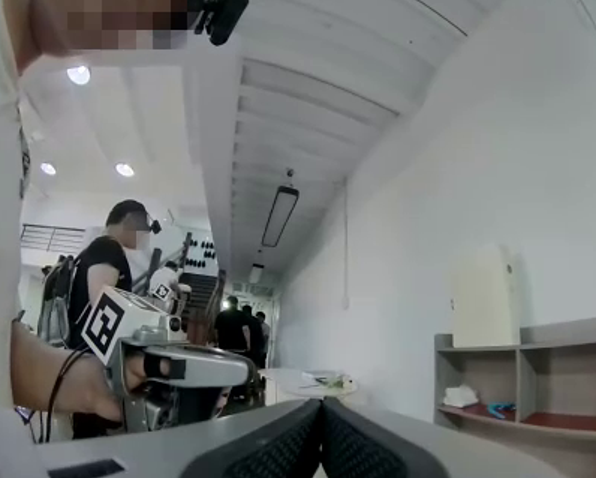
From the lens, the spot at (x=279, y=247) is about 408 cm away.
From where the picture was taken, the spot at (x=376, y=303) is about 134 cm away.
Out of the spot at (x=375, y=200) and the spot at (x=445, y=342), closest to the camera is the spot at (x=445, y=342).
